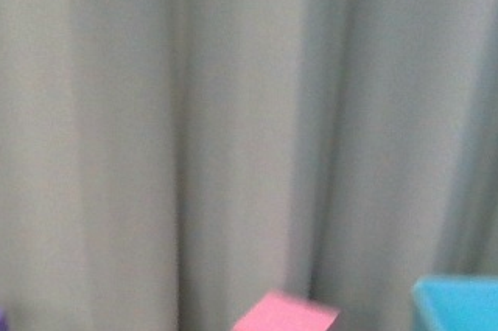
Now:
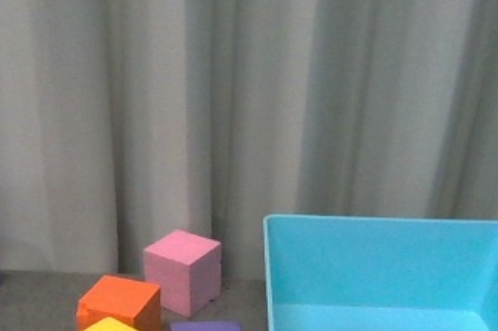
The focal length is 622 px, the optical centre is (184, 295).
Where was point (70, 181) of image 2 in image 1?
[119, 228]
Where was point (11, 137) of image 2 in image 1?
[35, 168]
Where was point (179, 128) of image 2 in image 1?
[279, 154]
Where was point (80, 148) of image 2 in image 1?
[134, 183]
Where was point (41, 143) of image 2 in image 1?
[77, 176]
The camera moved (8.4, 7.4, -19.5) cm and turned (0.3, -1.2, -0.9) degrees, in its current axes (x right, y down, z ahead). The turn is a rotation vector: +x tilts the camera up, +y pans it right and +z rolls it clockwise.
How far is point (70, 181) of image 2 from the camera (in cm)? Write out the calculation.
Match in image 1: (119, 228)
Lens distortion: small
Corrected for the turn = (119, 228) rotated by (-0.3, 1.2, 0.9) degrees = (133, 231)
Shift in x = 133 − 70 = 63 px
Pixels from centre = 133 − 184 = -51 px
Depth = (focal length × move right − pixels from centre × move ahead) ÷ shift = (622 × 8.4 − (-51) × (-19.5)) ÷ 63 = (5224.8 − 994.5) ÷ 63 = 4230.3 ÷ 63 = 67.1 cm
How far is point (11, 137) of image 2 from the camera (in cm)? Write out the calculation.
Match in image 1: (35, 168)
Lens distortion: small
Corrected for the turn = (35, 168) rotated by (-0.3, 1.2, 0.9) degrees = (51, 170)
Shift in x = 51 − 11 = 40 px
Pixels from centre = 51 − 184 = -133 px
Depth = (focal length × move right − pixels from centre × move ahead) ÷ shift = (622 × 8.4 − (-133) × (-19.5)) ÷ 40 = (5224.8 − 2593.5) ÷ 40 = 2631.3 ÷ 40 = 65.8 cm
